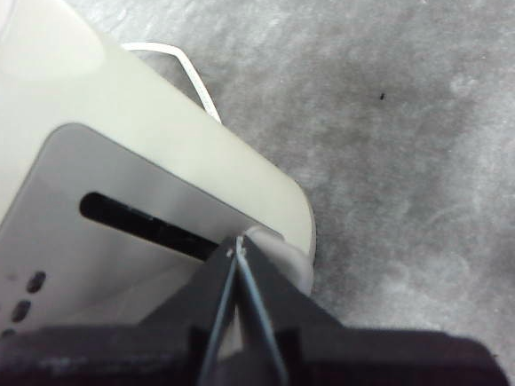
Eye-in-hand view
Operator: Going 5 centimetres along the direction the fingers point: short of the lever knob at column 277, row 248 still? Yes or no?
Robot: No.
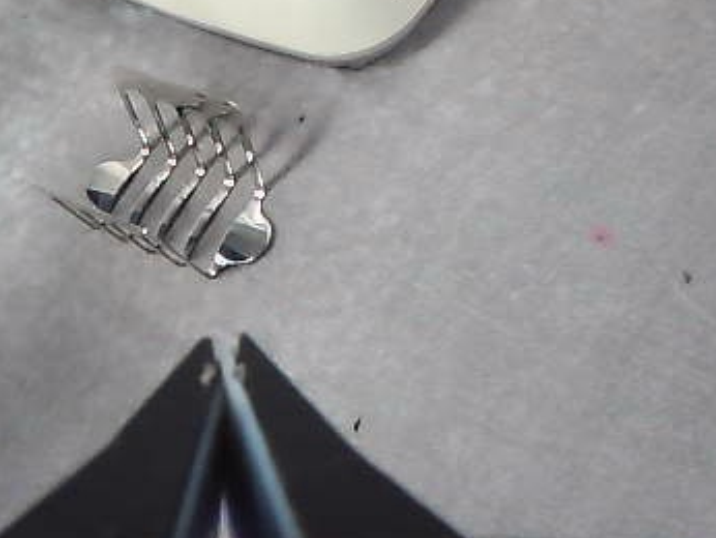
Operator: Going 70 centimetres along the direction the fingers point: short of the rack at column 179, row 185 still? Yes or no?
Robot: No.
